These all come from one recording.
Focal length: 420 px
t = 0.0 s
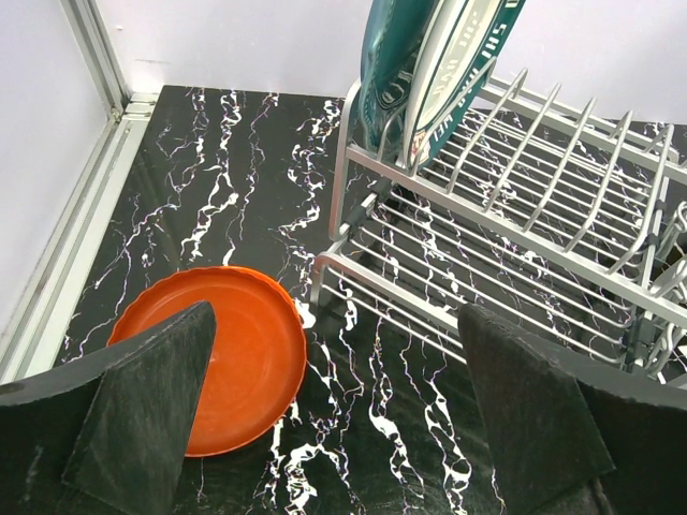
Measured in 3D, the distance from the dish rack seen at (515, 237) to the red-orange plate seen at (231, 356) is 27.8 cm.
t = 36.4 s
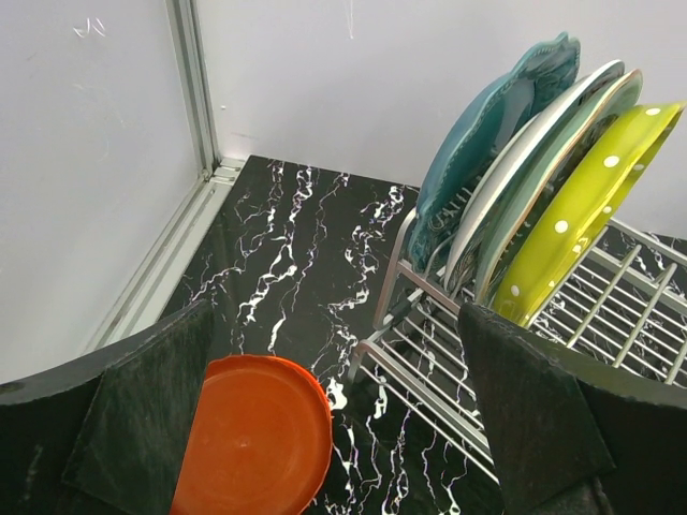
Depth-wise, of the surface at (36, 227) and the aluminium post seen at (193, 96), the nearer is the surface at (36, 227).
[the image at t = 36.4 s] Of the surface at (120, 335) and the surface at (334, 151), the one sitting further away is the surface at (334, 151).
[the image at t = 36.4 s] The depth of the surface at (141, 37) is 50.6 cm.
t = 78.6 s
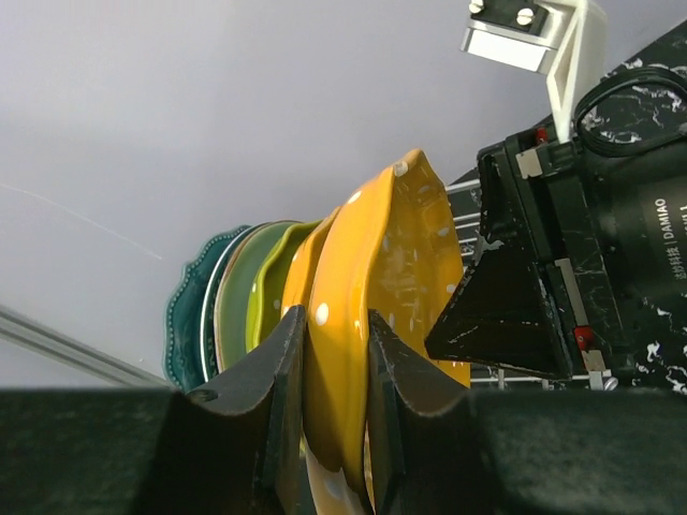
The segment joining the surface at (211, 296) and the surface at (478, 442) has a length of 28.2 cm.
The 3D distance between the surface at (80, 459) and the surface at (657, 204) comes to 16.9 cm.
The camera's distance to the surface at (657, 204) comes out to 13.9 cm.
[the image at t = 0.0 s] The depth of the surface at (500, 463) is 11.2 cm.
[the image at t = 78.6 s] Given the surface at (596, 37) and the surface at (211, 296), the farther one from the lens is the surface at (211, 296).
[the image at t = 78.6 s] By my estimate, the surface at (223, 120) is 55.6 cm from the camera.
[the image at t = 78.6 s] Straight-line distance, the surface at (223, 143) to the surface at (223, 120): 3.3 cm.
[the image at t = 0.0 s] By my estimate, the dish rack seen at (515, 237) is 28.5 cm from the camera.
